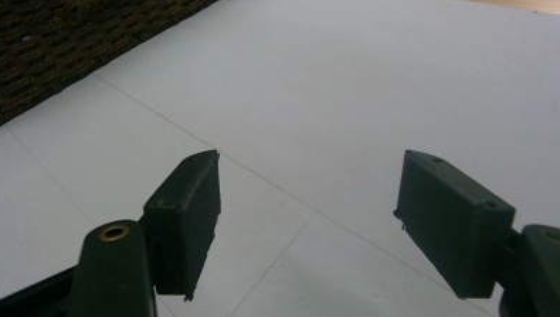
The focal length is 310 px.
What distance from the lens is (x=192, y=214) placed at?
2.96 inches

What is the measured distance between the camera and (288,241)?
6.93 inches

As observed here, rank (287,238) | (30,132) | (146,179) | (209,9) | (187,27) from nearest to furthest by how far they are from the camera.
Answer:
(287,238) → (146,179) → (30,132) → (187,27) → (209,9)

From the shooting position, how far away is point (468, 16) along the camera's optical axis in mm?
303

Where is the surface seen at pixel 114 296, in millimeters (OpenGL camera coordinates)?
(-27, -23, -50)

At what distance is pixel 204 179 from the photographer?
0.086 meters

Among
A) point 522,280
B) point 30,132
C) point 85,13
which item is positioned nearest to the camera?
point 522,280

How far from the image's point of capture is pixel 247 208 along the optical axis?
0.635ft

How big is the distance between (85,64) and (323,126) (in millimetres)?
257

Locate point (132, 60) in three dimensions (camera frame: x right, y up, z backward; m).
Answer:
(-0.159, 0.106, -0.331)

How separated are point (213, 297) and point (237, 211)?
52 mm

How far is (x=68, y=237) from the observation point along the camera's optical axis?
19.7 cm

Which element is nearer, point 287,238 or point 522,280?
point 522,280

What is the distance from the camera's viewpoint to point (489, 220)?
6.7cm

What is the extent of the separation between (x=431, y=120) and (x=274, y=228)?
0.137 m

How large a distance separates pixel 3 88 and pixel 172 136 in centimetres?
17.0

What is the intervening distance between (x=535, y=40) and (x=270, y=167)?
0.847 feet

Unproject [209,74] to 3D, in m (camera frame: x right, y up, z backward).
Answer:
(-0.068, 0.081, -0.296)

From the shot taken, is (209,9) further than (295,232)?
Yes

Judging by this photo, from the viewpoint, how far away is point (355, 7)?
0.343m

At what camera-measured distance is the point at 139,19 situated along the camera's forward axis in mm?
339

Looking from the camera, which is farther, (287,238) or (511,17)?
(511,17)

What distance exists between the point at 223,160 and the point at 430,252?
0.531 ft
